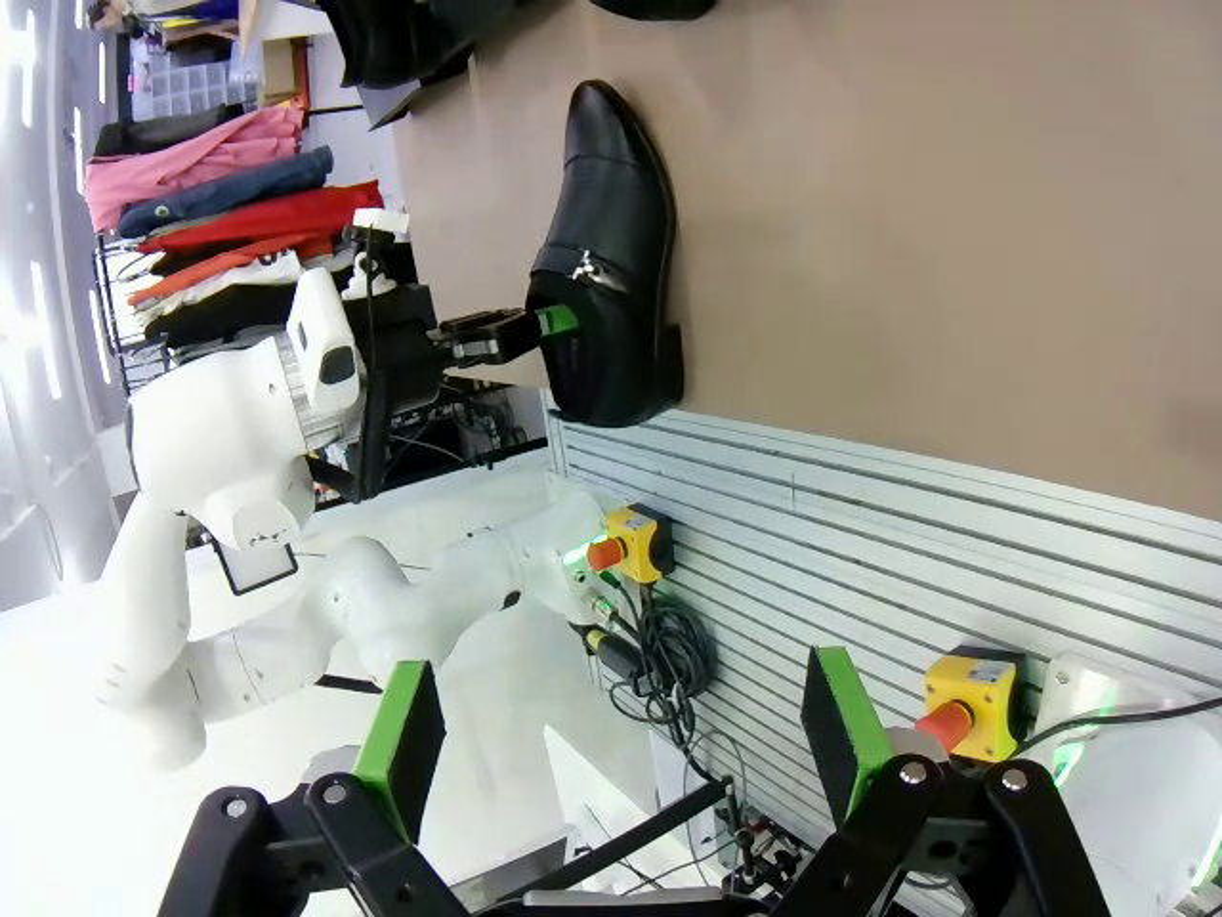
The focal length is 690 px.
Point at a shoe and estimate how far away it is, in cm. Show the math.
Position in the image: (613, 354)
Edge pixels: (536, 257), (670, 250)
Size in pixels = √((670 - 536)² + (257 - 250)²) = 134 px
Physical size ≈ 10.2 cm
Depth = focal length · physical size / size in pixels = 690 · 10.2 / 134 = 52.5 cm
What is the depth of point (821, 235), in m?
0.392
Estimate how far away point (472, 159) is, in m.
0.747
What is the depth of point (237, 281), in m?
1.729
